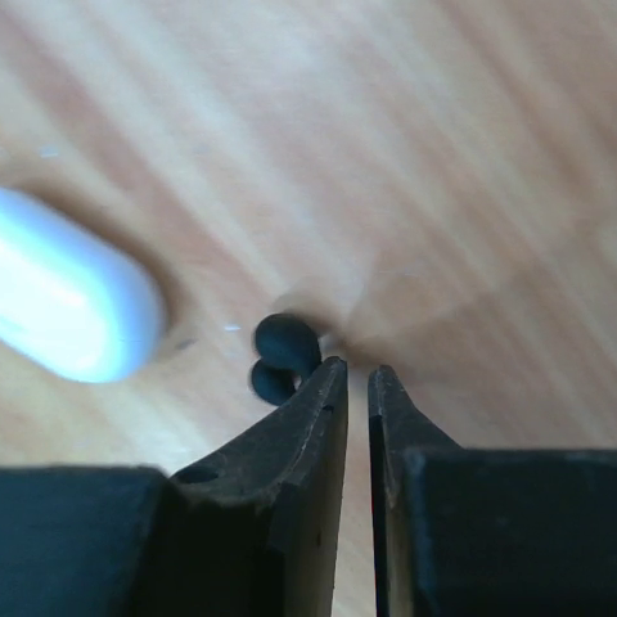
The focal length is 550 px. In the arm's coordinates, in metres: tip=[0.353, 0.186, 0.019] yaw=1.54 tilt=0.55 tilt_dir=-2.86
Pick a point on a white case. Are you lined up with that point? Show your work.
White case: at (39, 283)
Where the gripper would land: (360, 365)
Gap right in the image: about -0.077 m
Gap up in the image: about 0.027 m
Image right, in the arm's axes = (cos(yaw), sin(yaw)) = (cos(1.54), sin(1.54)) = (0.031, 1.000)
Image up, in the arm's axes = (-sin(yaw), cos(yaw)) = (-1.000, 0.031)
Move = gap right * image right + gap up * image up = -0.077 * (0.031, 1.000) + 0.027 * (-1.000, 0.031) = (-0.029, -0.076) m
Goal = tip + move = (0.353, 0.186) + (-0.029, -0.076) = (0.324, 0.110) m
Length of the move = sqrt((-0.029)^2 + (-0.076)^2) = 0.081 m
Lined up (within 0.02 m)? 0.081 >= 0.02, so no
